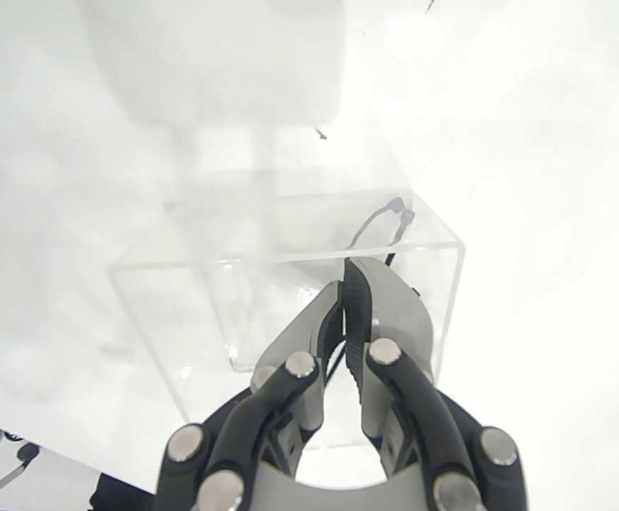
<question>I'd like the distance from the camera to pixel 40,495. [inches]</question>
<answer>It's about 59.0 in away.</answer>
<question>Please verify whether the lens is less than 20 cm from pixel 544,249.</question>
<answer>yes</answer>
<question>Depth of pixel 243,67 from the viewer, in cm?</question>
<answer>Maybe 10.1 cm.</answer>
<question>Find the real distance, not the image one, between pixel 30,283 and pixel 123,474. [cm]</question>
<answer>Just about 15.9 cm.</answer>
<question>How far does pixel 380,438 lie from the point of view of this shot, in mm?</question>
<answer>I'd estimate 83 mm.</answer>
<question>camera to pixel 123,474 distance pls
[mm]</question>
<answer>It's about 219 mm away.</answer>
